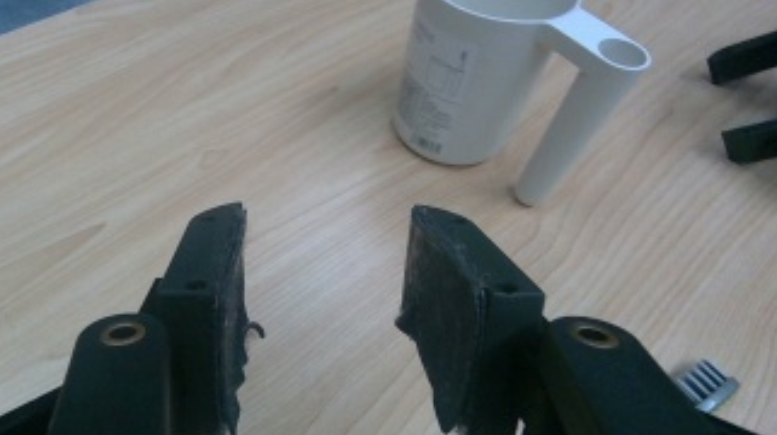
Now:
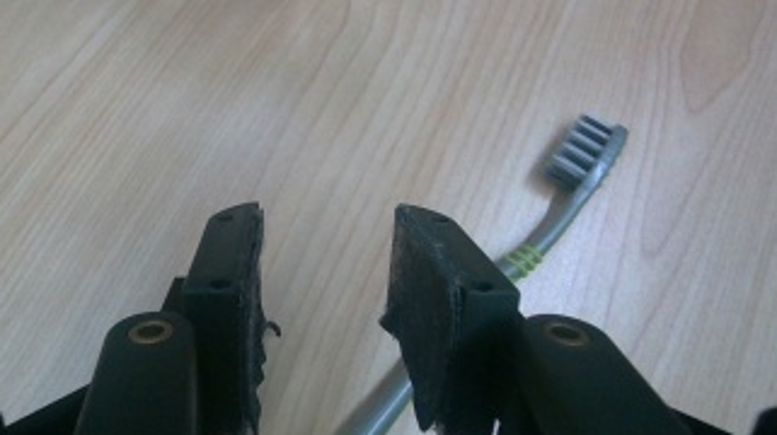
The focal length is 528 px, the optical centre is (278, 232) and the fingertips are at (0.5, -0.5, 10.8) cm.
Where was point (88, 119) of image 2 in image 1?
[342, 233]
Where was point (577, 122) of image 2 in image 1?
[699, 363]
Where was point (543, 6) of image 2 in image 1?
[683, 277]
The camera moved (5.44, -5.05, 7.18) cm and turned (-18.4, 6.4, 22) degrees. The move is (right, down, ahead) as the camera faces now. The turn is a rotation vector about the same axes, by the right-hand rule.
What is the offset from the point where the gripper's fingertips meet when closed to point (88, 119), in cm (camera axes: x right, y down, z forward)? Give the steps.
In image 1: (342, 233)
Lens distortion: small
Without the rotation = (342, 233) rotated by (18.4, -6.4, -22) degrees = (248, 48)
Shift in x = 248 - 88 = 160 px
Pixels from centre = 248 - 278 = -30 px
Depth = (focal length * move right - pixels from centre * move ahead) / shift = (528 * 5.44 - (-30) * 7.18) / 160 = (2872.32 - (-215.4)) / 160 = 3087.72 / 160 = 19.3 cm
Right of the camera = (x - centre x) * depth / focal length = (88 - 278) * 19.3 / 528 = -6.9 cm
Down from the camera = (y - centre y) * depth / focal length = (119 - 232) * 19.3 / 528 = -4.1 cm
From the fingertips = (right, down, depth) - fingertips = (-6.9, -4.1, 19.3) - (0.5, -0.5, 10.8) = (-7.4, -3.6, 8.5) cm
Between the fingers? no
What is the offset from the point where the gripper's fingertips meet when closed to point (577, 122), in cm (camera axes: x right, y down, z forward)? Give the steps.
In image 1: (699, 363)
Lens distortion: small
Without the rotation = (699, 363) rotated by (18.4, -6.4, -22) degrees = (603, 45)
Shift in y = 45 - 122 = -77 px
Pixels from centre = 45 - 232 = -187 px
Depth = (focal length * move down - pixels from centre * move ahead) / shift = (528 * (-5.05) - (-187) * 7.18) / (-77) = (-2666.4 - (-1342.66)) / (-77) = -1323.74 / (-77) = 17.2 cm
Right of the camera = (x - centre x) * depth / focal length = (577 - 278) * 17.2 / 528 = 9.7 cm
Down from the camera = (y - centre y) * depth / focal length = (122 - 232) * 17.2 / 528 = -3.6 cm
From the fingertips = (right, down, depth) - fingertips = (9.7, -3.6, 17.2) - (0.5, -0.5, 10.8) = (9.2, -3.1, 6.4) cm
Between the fingers? no
